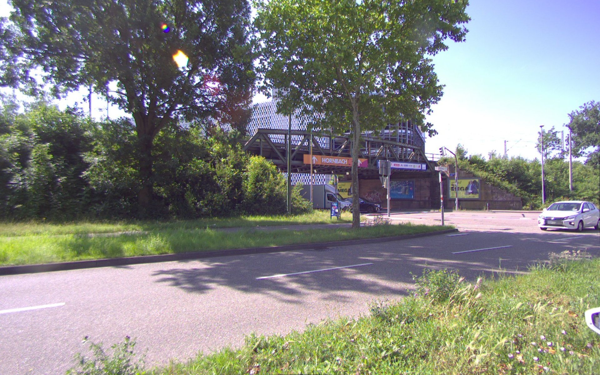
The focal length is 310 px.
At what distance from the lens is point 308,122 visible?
47.6 feet

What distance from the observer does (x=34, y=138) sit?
19913mm

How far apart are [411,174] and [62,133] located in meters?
41.5

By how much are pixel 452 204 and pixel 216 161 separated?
3320cm

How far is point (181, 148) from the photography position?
1536cm

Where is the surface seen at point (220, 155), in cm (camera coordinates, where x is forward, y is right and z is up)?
(2486, -662, 266)

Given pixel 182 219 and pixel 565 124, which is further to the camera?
pixel 565 124

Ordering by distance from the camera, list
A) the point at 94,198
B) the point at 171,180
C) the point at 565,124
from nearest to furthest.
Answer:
1. the point at 94,198
2. the point at 171,180
3. the point at 565,124

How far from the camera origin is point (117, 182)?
17.1 m

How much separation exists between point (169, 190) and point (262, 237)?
1167cm

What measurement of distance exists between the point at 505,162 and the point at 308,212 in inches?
1439

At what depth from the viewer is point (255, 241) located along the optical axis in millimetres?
9772

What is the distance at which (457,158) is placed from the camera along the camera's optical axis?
1724 inches

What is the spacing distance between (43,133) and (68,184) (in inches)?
212

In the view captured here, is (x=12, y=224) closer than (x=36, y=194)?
Yes

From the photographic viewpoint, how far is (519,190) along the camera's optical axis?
40645 mm

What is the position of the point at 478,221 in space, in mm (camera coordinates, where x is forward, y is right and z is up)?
(20308, 11639, -2008)

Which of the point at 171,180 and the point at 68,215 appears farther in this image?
the point at 171,180

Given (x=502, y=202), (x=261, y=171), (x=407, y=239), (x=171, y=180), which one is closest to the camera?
(x=407, y=239)

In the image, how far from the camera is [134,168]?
19.7 m

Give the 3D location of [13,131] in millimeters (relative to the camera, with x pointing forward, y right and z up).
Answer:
(20155, -18936, 3679)

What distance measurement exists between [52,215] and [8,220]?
1719 millimetres

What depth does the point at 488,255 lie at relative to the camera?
796 centimetres
